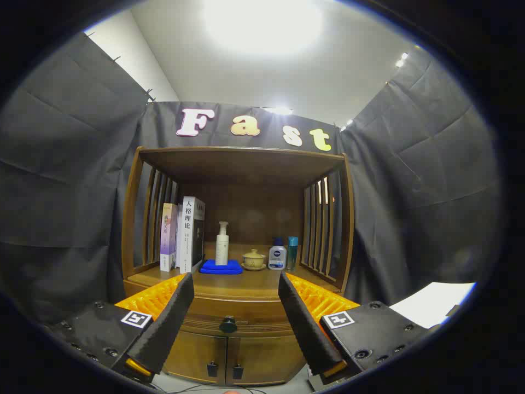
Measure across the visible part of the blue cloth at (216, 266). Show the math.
True size: about 12.8 cm
Opposite edges: (201, 266), (242, 267)
Size in pixels = sqrt((242 - 201)^2 + (267 - 266)^2) = 41 px
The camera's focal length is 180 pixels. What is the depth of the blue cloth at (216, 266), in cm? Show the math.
Depth = focal length * true size / size in pixels = 180 * 12.8 / 41 = 56.2 cm
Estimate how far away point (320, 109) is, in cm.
201.2
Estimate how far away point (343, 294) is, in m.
0.319
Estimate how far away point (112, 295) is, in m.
0.677
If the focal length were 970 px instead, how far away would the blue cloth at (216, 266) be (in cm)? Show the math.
Depth = focal length * true size / size in pixels = 970 * 12.8 / 41 = 302.8 cm
